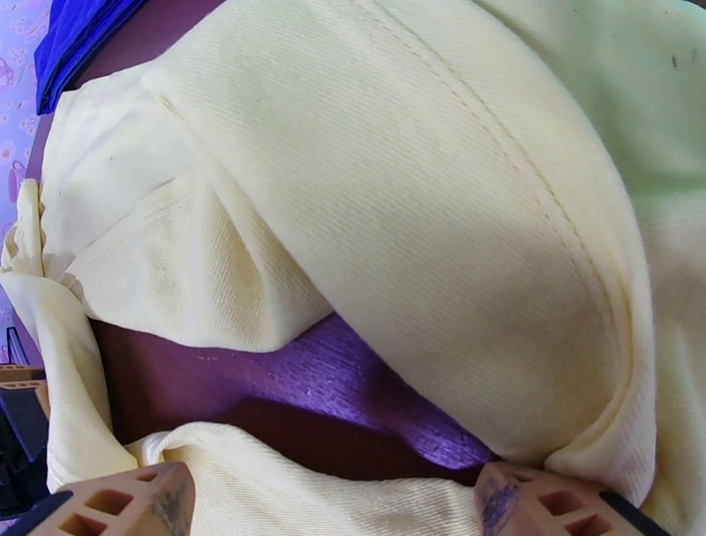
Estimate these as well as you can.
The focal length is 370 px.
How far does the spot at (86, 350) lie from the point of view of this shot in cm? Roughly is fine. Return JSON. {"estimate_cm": 18}
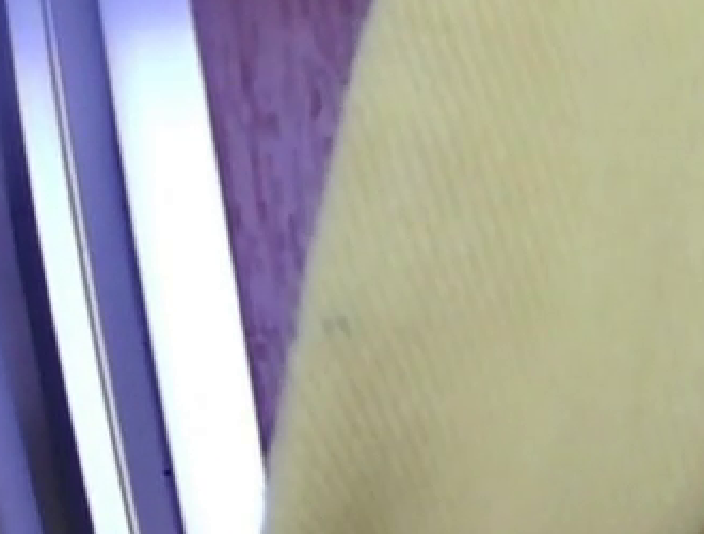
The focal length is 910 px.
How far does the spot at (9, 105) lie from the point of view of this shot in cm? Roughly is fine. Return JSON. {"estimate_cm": 10}
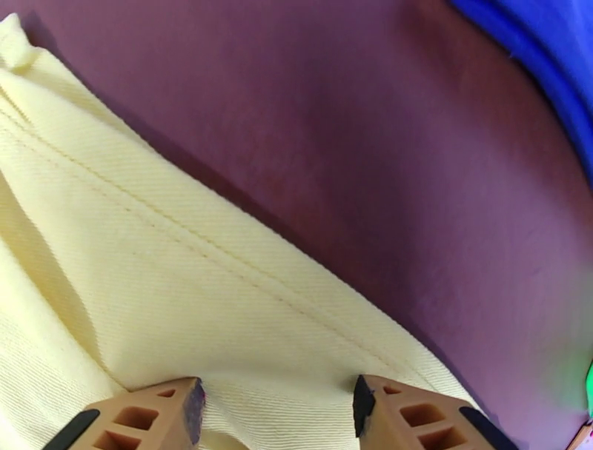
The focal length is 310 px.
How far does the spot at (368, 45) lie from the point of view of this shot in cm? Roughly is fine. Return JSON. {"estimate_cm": 9}
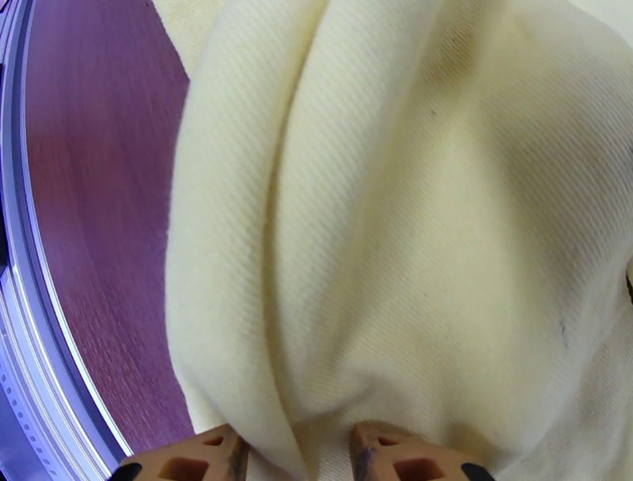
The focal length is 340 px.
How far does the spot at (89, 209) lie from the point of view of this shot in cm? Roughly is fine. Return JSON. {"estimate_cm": 10}
